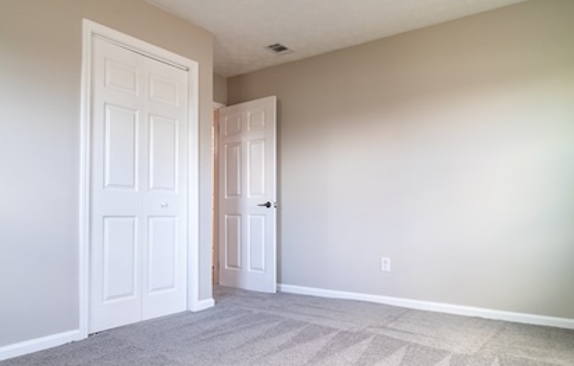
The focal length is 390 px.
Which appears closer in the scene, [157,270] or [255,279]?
[157,270]

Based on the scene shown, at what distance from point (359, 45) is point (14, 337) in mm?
3678

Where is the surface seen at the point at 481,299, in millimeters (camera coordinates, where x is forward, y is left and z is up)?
(3191, -1557, -955)

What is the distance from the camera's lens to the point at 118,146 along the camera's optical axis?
2793 mm

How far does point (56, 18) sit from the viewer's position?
2475mm

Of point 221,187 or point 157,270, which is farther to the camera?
point 221,187

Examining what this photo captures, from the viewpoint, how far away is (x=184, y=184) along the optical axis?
3.29 meters

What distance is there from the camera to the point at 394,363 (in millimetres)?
2132

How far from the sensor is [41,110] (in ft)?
7.67

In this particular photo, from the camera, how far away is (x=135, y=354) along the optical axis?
2172 mm

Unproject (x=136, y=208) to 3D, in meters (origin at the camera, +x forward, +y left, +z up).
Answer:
(2.88, 1.15, -0.20)

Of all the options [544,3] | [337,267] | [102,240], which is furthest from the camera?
[337,267]

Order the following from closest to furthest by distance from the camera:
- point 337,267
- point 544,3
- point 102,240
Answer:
1. point 102,240
2. point 544,3
3. point 337,267

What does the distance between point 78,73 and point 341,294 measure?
295 centimetres

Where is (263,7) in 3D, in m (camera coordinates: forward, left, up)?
(3.22, 0.20, 1.38)

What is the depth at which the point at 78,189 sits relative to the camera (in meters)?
2.48

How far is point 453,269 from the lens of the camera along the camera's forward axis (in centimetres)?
332

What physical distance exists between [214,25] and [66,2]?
4.11 feet

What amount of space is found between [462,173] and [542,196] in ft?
1.90

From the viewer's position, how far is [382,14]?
338 centimetres

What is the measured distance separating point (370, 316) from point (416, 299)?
0.56 m

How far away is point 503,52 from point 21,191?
3.59 m

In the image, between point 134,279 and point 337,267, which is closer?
point 134,279
